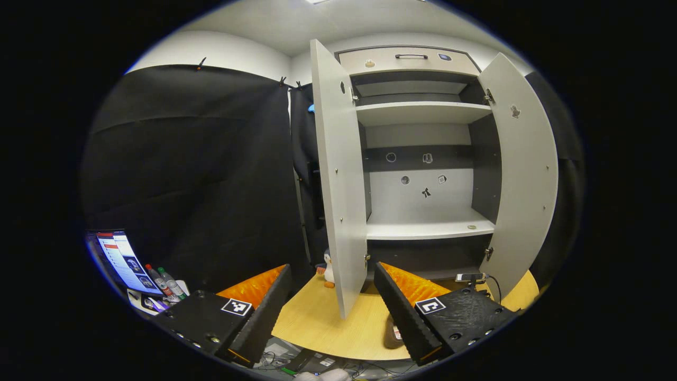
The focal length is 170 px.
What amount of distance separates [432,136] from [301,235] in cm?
111.0

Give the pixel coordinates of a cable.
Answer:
[499, 288]

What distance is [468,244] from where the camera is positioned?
56.8 centimetres

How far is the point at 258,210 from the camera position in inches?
34.69

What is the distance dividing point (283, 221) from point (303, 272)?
0.546m

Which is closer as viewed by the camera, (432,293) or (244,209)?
(432,293)

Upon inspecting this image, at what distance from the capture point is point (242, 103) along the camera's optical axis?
2.298 feet

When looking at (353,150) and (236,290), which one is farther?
(353,150)

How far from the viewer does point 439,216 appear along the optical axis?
24.07 inches

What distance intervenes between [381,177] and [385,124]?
0.269 metres

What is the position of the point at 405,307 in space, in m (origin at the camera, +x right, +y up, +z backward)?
(0.040, -0.077, -0.073)

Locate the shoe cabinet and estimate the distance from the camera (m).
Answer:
[428,230], 0.498 m

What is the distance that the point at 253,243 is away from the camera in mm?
839

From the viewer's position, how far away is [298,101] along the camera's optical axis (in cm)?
103.4

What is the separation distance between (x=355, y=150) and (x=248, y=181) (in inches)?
26.15

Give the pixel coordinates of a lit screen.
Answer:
(119, 259)

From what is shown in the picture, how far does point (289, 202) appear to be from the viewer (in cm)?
109.1

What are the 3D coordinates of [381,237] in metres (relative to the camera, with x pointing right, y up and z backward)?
(0.140, -0.162, -0.512)

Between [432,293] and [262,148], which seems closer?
[432,293]

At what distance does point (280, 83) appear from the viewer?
0.900 metres

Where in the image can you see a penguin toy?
[328,268]
